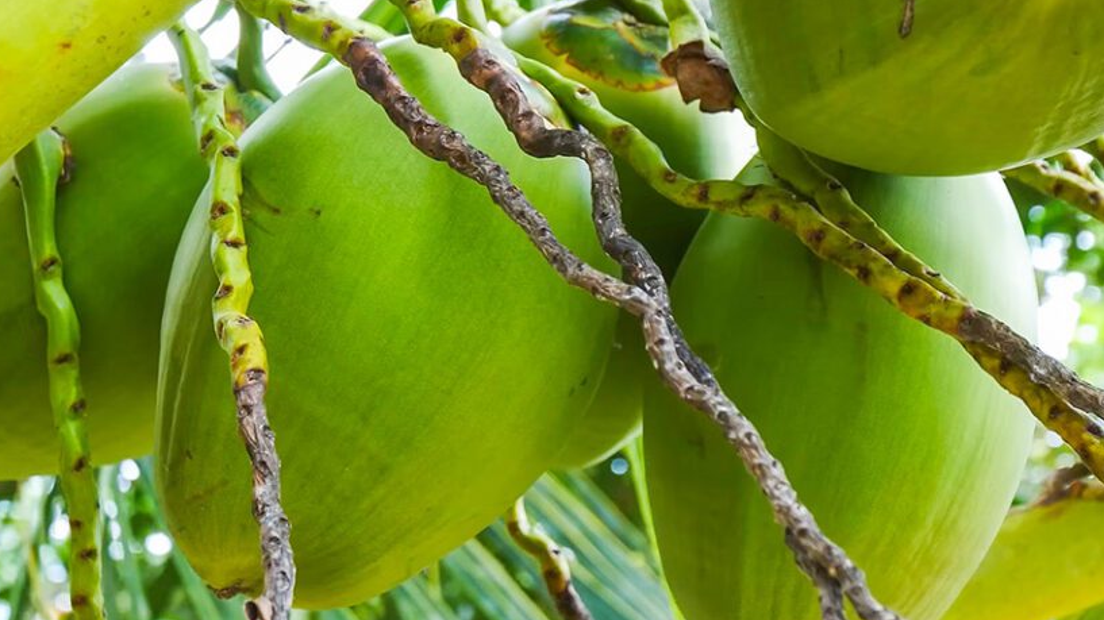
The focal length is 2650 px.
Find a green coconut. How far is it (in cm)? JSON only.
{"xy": [377, 341], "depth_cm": 110.5}
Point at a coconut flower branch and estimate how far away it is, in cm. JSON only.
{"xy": [1057, 411], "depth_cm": 94.5}
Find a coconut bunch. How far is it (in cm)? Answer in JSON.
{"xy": [565, 377], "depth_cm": 114.2}
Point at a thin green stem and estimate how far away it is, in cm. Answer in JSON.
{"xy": [68, 422], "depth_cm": 110.6}
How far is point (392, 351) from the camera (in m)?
1.105
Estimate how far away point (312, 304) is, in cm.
110.8
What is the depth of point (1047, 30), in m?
0.990
